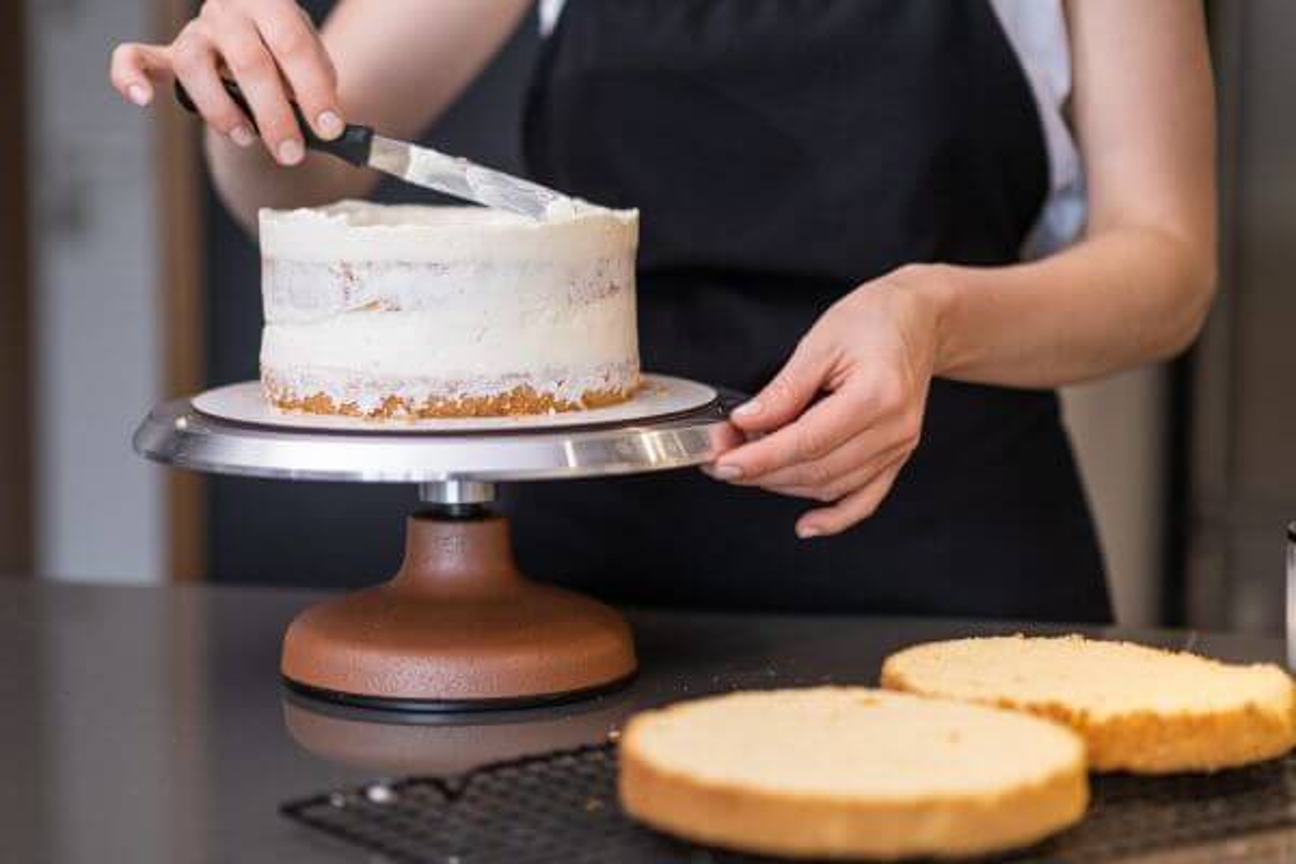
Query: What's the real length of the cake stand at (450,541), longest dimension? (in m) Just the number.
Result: 0.28
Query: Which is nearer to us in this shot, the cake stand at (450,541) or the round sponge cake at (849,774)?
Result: round sponge cake
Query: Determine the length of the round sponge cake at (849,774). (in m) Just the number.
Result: 0.19
